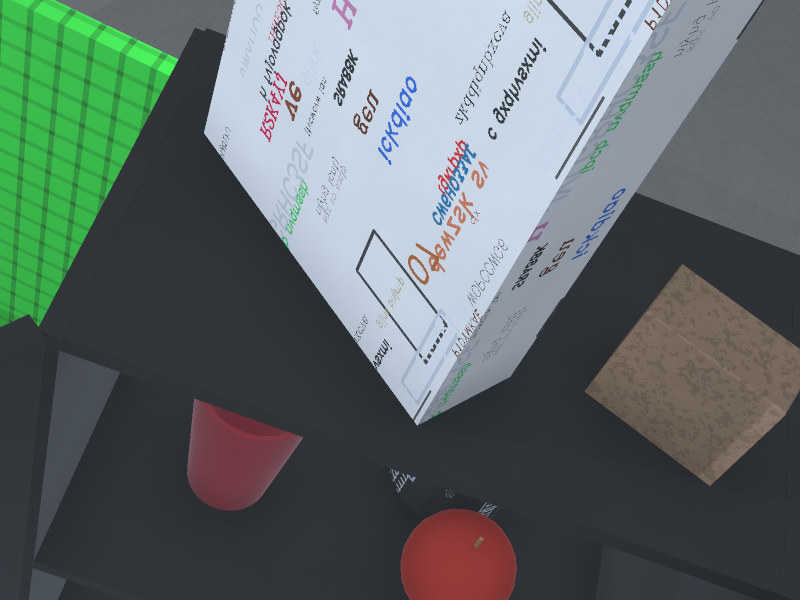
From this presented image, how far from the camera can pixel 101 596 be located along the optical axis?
38.40 inches

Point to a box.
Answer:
[699, 376]

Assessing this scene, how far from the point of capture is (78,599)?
969 millimetres

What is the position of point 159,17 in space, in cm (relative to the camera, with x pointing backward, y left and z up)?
(-257.3, 49.5, 58.2)

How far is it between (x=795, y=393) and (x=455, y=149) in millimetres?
195

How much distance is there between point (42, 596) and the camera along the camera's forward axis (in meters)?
0.846

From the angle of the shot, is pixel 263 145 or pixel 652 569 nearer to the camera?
pixel 263 145

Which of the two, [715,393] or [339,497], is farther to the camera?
[339,497]

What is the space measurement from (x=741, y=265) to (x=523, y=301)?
0.220m

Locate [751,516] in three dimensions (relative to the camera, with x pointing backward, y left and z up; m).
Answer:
(-0.587, -0.165, -0.102)

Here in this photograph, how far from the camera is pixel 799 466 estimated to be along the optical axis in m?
0.612

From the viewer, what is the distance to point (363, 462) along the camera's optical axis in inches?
32.56

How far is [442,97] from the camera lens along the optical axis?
0.463m

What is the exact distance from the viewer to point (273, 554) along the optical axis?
30.41 inches

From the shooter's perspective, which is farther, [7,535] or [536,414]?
[7,535]

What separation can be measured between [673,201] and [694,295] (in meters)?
2.192

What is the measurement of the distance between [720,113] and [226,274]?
2.505 m

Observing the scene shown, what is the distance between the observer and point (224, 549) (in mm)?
765
